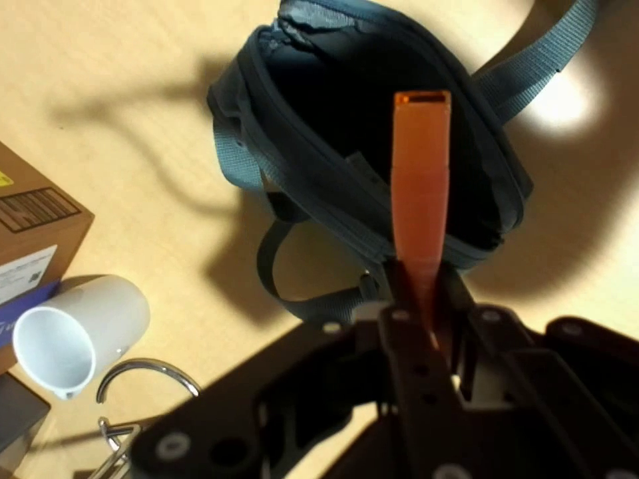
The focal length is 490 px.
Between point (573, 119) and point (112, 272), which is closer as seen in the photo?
point (573, 119)

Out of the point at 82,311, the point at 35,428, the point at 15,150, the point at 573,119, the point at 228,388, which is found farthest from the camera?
the point at 35,428

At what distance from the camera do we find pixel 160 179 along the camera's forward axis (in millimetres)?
435

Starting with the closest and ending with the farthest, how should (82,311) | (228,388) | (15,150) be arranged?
(228,388) → (82,311) → (15,150)

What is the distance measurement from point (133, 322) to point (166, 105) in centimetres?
19.8

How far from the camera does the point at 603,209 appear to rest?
13.88 inches

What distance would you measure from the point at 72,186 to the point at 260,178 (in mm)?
236

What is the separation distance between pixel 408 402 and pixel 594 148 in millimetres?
326

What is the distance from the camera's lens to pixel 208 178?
42.3 centimetres

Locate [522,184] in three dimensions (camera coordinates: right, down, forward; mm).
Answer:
(119, -32, 284)

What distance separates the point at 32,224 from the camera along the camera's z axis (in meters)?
0.41

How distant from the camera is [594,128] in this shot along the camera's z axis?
1.116ft

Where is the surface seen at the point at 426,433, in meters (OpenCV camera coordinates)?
(0.017, 0.031, 0.078)

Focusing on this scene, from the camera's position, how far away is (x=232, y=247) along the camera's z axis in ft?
1.42

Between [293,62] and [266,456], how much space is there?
0.27 metres

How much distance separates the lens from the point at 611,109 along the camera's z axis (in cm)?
33.4

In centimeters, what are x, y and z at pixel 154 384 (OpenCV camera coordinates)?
(-16.6, 14.6, 49.4)

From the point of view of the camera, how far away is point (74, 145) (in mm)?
448

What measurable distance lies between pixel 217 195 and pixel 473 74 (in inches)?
8.94

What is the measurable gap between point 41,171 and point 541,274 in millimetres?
452

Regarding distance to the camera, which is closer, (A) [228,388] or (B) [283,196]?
(A) [228,388]

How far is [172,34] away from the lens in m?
0.40

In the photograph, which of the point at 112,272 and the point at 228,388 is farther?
the point at 112,272
